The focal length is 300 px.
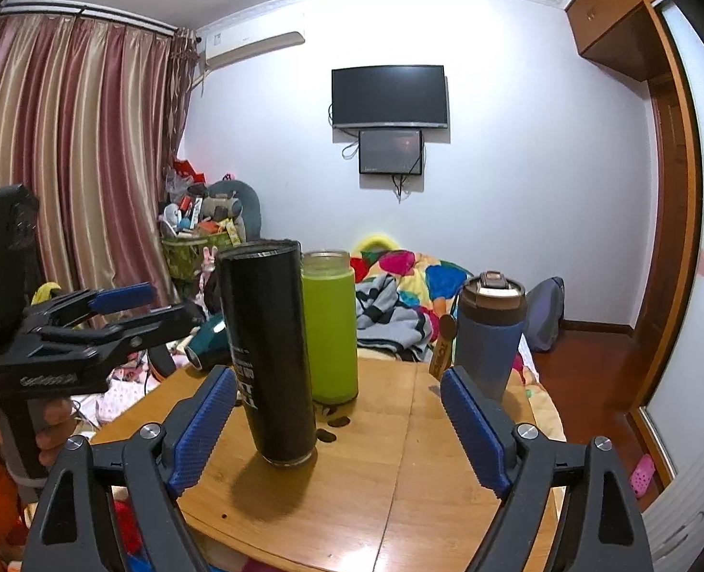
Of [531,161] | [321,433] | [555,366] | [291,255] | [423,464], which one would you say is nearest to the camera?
[291,255]

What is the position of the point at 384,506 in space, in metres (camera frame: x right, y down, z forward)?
(0.031, 0.189, 0.203)

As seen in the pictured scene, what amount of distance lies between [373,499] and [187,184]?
7.828ft

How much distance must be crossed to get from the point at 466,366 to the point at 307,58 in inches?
86.22

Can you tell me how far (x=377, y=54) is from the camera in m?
1.52

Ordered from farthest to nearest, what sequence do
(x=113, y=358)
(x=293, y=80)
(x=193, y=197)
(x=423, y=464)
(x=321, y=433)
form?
(x=193, y=197) > (x=293, y=80) > (x=321, y=433) > (x=423, y=464) > (x=113, y=358)

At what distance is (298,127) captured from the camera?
1826 millimetres

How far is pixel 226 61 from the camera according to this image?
5.654ft

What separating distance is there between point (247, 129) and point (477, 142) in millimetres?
1619

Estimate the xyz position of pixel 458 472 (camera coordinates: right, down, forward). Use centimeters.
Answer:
(10.5, 17.9, 23.3)

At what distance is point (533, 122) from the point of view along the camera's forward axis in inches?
56.41

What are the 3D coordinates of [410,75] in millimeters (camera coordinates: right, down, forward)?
(384, -1316, 1493)

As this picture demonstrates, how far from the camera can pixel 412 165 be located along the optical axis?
1.69 metres

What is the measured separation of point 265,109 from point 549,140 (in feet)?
6.49

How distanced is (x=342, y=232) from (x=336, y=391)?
5.709 ft

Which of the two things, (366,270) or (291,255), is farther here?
(366,270)

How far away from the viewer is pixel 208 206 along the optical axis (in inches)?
75.19

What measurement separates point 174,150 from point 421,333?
2.37 metres

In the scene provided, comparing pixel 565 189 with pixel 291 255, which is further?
pixel 565 189

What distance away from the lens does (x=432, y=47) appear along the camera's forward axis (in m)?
1.42

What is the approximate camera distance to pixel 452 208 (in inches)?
69.77

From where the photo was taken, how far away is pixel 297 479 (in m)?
0.23

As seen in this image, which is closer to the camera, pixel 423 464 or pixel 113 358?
pixel 113 358
